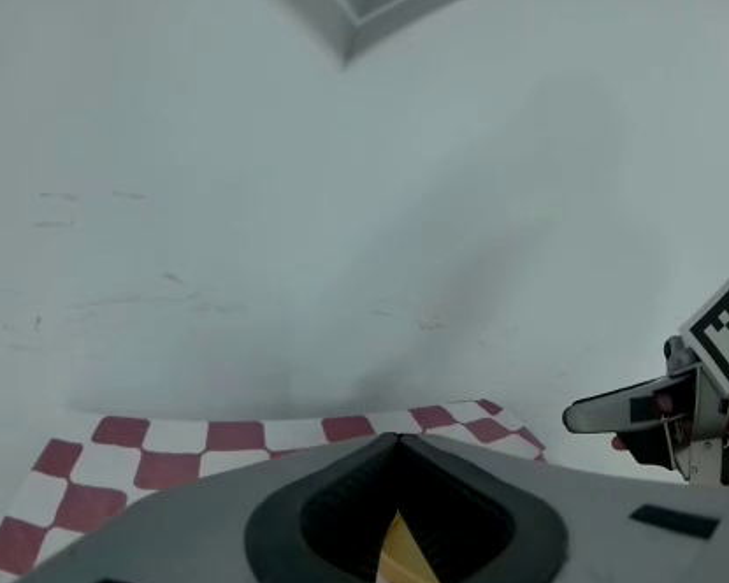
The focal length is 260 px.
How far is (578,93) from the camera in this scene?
427 millimetres

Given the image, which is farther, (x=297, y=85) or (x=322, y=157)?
(x=322, y=157)

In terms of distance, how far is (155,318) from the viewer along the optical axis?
0.427m

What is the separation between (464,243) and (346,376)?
492 millimetres

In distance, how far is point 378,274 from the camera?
685 millimetres

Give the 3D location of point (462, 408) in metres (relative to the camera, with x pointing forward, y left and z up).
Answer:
(0.512, -0.208, -0.252)

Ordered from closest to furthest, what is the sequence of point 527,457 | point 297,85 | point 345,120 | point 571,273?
point 527,457 → point 571,273 → point 297,85 → point 345,120

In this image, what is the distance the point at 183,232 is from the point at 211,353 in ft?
0.882

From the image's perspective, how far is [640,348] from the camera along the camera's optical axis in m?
0.417

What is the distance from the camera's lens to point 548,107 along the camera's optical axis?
0.465 meters

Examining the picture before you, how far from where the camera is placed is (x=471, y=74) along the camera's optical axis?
1.748 ft

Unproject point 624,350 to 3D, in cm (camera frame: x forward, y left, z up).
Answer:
(43.6, -59.4, -13.1)

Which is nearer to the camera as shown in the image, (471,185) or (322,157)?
(471,185)

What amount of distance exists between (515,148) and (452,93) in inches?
8.50

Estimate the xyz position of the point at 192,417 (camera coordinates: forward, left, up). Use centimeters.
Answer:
(52.0, 39.7, -27.8)

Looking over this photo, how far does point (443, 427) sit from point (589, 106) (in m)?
0.790

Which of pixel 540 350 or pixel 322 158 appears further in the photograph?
pixel 322 158

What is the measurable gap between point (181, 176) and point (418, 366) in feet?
2.164

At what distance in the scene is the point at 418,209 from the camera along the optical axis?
626 mm

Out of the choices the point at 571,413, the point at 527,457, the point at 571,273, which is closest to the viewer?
the point at 571,413

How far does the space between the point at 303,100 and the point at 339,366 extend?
73.1 centimetres

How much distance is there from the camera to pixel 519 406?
21.76 inches

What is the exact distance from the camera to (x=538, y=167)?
1.626ft
